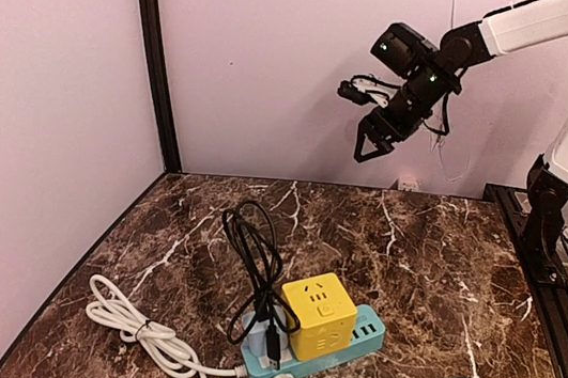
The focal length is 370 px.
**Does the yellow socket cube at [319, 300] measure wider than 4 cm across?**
Yes

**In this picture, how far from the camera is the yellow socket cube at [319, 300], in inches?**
Roughly 13.8 in

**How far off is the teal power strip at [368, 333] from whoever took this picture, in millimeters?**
Roughly 391 mm

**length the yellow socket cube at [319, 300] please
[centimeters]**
Roughly 8.0 cm

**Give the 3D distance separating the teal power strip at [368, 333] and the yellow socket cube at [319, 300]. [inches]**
Roughly 3.3 in

